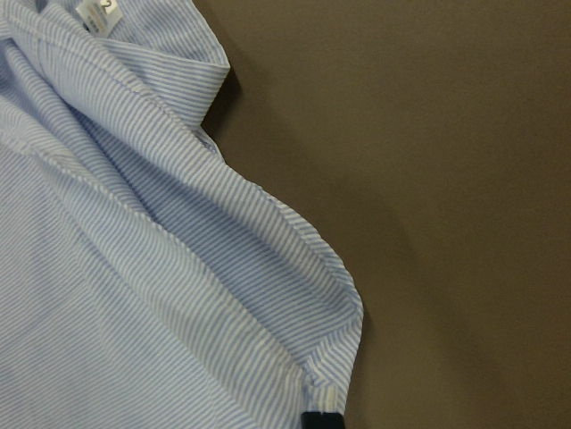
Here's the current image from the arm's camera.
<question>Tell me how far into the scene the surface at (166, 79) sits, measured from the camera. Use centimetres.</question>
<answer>Around 20.9 cm.</answer>
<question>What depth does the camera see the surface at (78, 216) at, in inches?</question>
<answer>Estimated at 8.1 in.</answer>
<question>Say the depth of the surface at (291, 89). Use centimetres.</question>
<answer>It's 19.9 cm away.</answer>
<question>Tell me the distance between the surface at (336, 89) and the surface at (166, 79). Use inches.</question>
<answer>Around 3.4 in.</answer>
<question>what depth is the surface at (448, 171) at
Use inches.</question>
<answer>That's 6.9 in.</answer>
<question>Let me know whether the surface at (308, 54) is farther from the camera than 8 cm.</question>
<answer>yes</answer>
